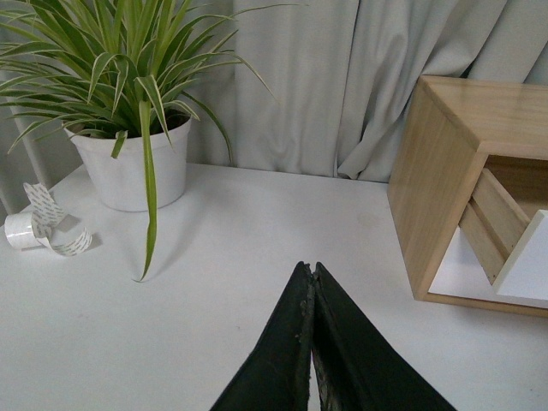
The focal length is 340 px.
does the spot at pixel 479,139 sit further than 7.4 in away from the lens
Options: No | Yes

Yes

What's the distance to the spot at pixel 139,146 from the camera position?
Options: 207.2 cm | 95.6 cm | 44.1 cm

44.1 cm

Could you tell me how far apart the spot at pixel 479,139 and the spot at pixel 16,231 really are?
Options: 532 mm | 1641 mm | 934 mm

532 mm

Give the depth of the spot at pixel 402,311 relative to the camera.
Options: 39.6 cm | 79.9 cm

39.6 cm

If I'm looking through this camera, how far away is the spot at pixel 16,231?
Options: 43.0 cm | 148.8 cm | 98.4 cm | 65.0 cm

43.0 cm

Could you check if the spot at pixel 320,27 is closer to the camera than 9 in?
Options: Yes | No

No

